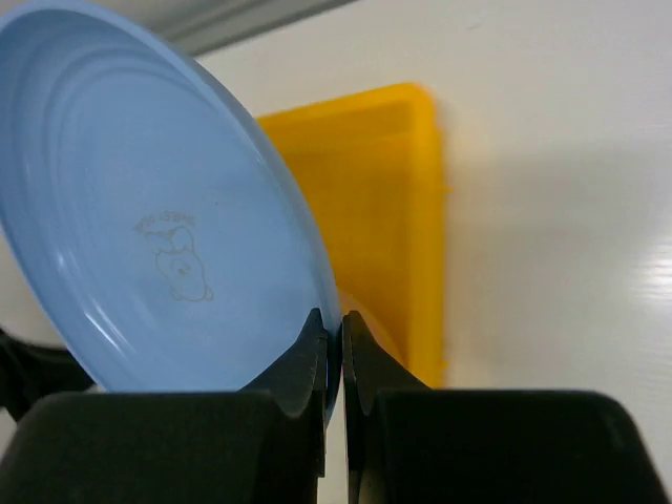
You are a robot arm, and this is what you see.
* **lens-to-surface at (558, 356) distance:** 10.3 in.
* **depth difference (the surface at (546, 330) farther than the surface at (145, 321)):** 2.2 in.
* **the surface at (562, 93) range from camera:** 10.0 in.
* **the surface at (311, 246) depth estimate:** 4.7 in.
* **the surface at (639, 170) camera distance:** 9.2 in.
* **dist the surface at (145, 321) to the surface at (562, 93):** 10.9 in.
